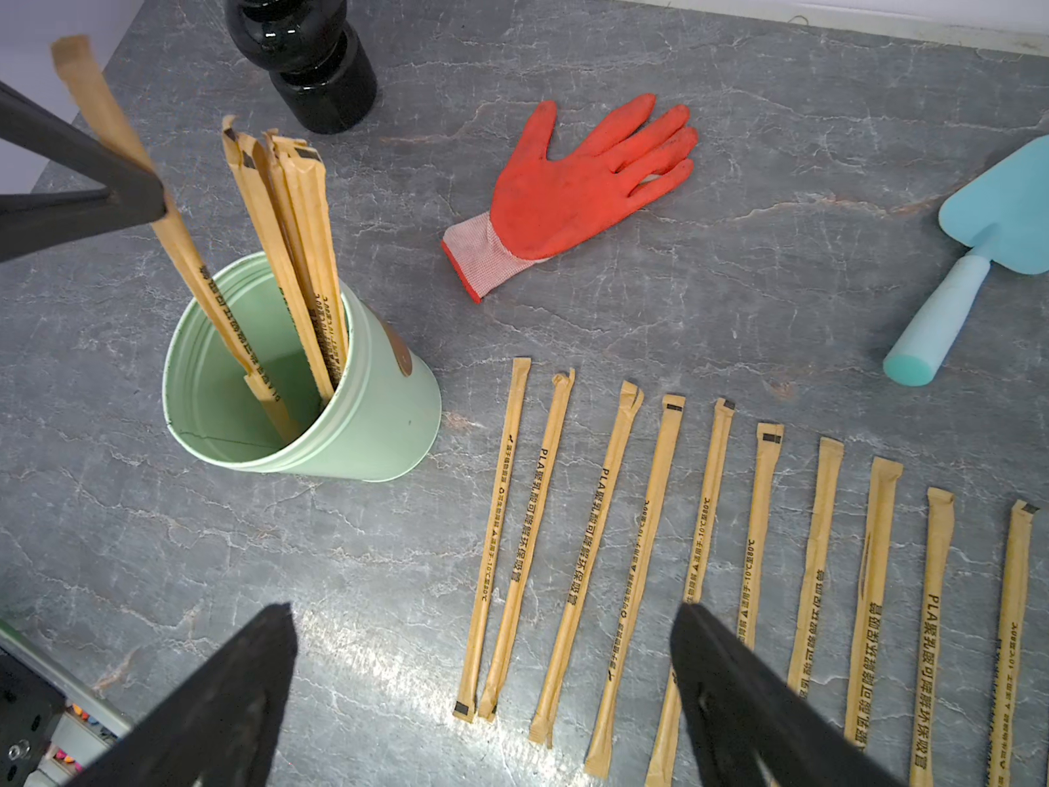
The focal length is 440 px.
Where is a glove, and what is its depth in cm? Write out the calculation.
Pixel: (556, 201)
Edge pixels: (442, 241), (679, 105)
Apparent size = √((679 - 442)² + (241 - 105)²) = 273 px
Actual size ≈ 22.1 cm
Depth = focal length × actual size / apparent size = 440 × 22.1 / 273 = 35.6 cm
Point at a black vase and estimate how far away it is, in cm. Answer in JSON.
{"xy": [294, 37], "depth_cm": 34.6}
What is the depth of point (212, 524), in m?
0.37
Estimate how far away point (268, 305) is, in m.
0.25
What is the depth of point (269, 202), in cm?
16.1
